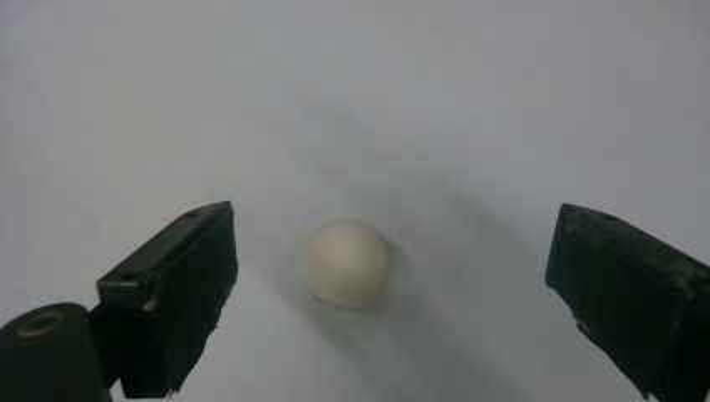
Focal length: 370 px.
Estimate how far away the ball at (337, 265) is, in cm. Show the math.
Physical size ≈ 4.0 cm
Edge pixels: (302, 265), (391, 265)
Size in pixels = 391 - 302 = 89 px
Distance = focal length * physical size / size in pixels = 370 * 4.0 / 89 = 16.6 cm
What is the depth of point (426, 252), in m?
0.189
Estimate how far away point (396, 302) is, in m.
0.180
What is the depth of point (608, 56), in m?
0.236
